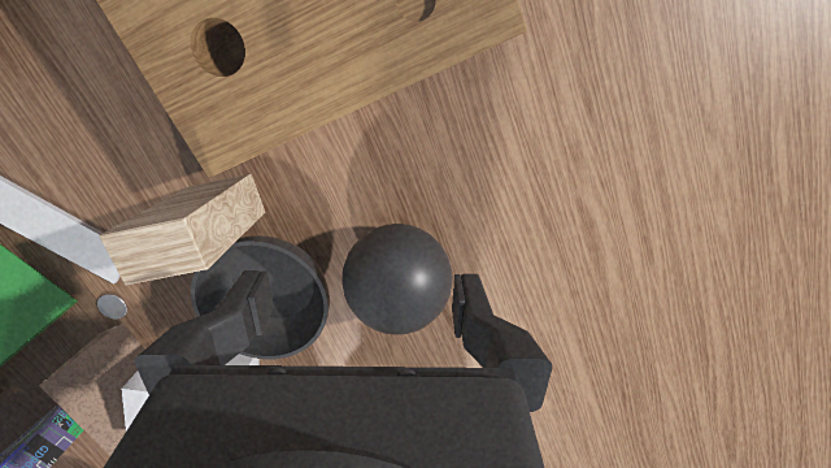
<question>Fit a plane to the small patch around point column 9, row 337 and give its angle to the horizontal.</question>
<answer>46°</answer>
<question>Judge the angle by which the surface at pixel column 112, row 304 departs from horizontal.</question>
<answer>0°</answer>
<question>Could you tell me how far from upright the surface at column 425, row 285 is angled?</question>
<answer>54°</answer>
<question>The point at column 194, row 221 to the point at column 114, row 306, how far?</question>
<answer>6.5 inches</answer>
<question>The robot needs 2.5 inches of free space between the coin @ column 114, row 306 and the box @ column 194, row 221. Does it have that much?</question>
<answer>Yes</answer>
